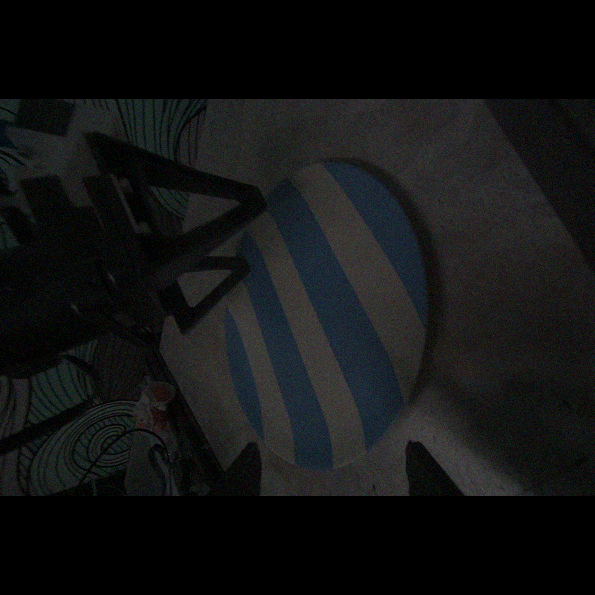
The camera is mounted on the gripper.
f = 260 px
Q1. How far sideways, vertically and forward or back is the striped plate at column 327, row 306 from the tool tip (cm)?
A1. left: 0.1, up: 1.1, forward: 9.4

